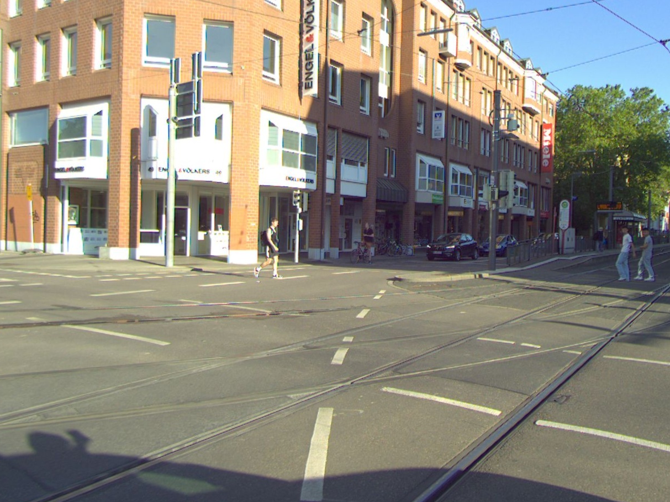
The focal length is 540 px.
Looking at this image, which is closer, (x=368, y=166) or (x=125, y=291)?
(x=125, y=291)

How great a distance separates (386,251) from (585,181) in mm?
45169

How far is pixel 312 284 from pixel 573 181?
60653 mm

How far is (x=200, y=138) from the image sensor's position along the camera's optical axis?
72.2 feet

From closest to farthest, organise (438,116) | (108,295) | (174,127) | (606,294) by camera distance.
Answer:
(108,295)
(606,294)
(174,127)
(438,116)

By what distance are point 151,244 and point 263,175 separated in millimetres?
6239

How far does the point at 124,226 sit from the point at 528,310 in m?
17.3

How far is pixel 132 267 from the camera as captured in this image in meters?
18.1

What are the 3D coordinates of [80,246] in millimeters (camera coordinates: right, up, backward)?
(-11494, 180, -24507)

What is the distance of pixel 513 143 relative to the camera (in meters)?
52.4

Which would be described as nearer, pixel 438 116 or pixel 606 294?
pixel 606 294

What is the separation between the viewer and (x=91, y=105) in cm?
2216

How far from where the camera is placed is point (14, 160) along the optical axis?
84.2 ft

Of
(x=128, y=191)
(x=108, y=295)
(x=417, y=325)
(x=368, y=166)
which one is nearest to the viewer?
(x=417, y=325)

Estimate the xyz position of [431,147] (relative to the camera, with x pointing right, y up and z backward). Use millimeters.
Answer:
(6642, 6903, -37428)

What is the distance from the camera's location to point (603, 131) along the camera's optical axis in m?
66.3

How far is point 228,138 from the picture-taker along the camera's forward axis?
74.4 feet

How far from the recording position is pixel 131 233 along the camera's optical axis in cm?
2215

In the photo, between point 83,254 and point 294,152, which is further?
point 294,152

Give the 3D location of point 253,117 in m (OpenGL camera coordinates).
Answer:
(-3.50, 5.57, -23.28)

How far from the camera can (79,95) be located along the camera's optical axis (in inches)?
912

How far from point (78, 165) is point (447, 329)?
765 inches

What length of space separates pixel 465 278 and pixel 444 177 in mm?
25444
